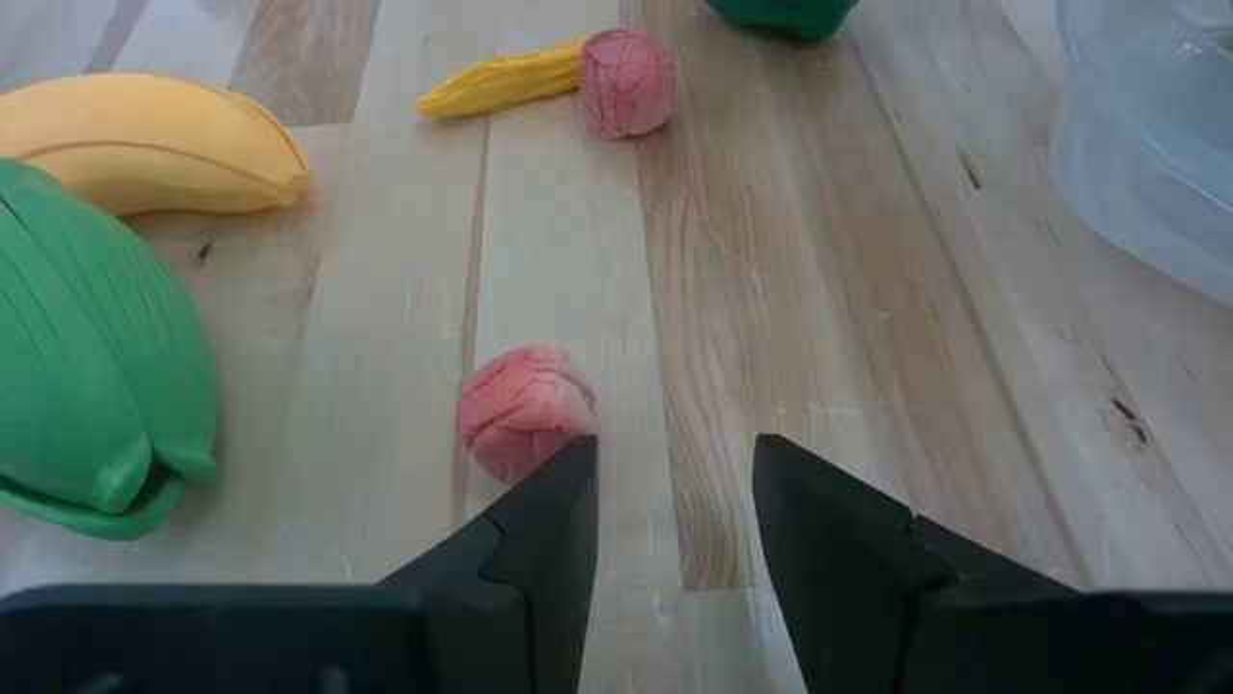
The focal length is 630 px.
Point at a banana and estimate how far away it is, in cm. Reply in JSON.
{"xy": [151, 143], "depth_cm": 15.5}
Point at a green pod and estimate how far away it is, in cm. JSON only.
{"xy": [108, 388], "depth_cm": 11.3}
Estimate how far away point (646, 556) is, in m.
0.13
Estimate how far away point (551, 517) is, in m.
0.07
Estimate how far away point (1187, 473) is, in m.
0.13
